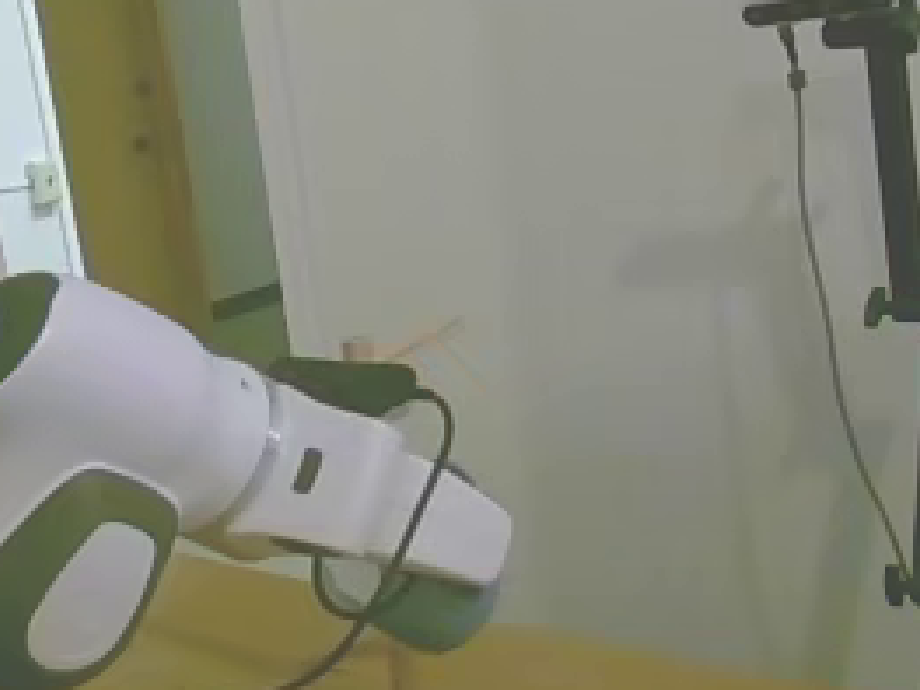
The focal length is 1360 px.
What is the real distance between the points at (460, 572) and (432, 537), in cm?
2.5
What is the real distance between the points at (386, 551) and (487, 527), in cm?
5.7
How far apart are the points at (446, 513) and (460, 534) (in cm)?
1.3
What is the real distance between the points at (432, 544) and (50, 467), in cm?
17.7
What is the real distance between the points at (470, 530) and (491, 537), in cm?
1.5
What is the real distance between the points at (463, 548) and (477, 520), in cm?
1.5
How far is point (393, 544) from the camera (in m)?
0.62
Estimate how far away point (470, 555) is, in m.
0.64
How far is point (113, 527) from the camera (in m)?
0.57
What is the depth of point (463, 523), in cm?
63.7
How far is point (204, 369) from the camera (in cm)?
60.2
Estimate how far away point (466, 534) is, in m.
0.64
